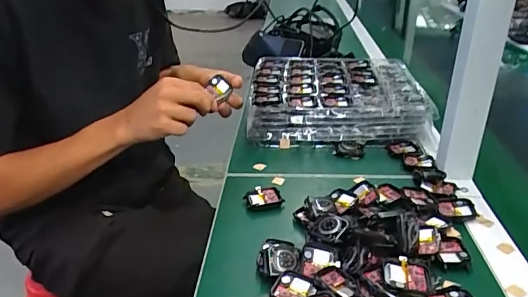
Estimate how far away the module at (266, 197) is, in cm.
56.8
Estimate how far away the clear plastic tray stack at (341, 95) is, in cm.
79.7
